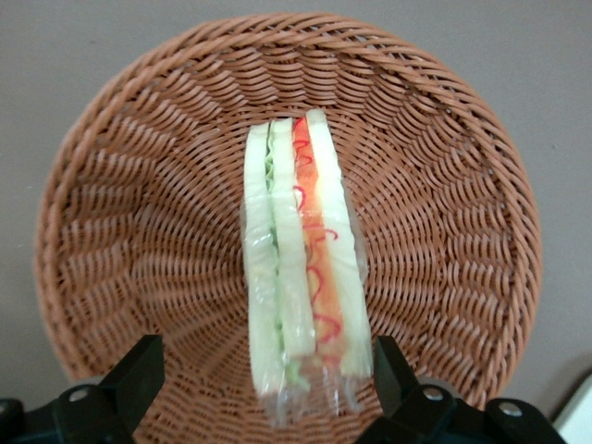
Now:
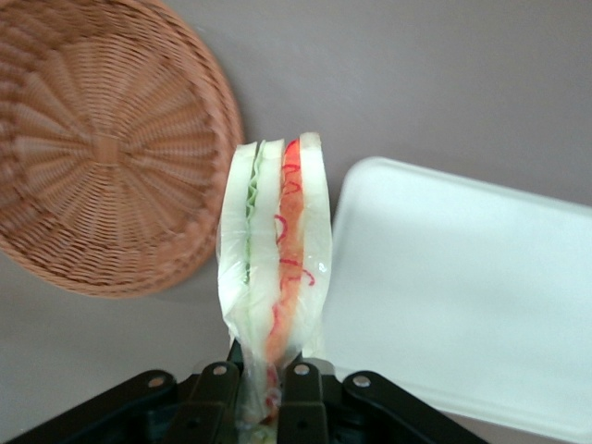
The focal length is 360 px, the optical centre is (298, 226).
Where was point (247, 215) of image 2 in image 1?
moved
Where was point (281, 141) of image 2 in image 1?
moved
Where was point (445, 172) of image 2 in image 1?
out of view
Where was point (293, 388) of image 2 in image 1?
on the gripper
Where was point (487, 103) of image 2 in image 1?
out of view
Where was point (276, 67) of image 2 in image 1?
[546, 216]
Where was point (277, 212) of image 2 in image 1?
moved
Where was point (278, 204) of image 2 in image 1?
moved
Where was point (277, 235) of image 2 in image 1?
moved
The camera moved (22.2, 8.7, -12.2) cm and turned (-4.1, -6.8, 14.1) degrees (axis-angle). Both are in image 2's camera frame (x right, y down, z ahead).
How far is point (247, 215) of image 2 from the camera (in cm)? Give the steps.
Same point in image 1: it moved, so can't triangulate
Estimated depth ≈ 16.2 cm
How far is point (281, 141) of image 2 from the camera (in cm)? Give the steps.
Same point in image 1: it moved, so can't triangulate
Estimated depth ≈ 19.5 cm
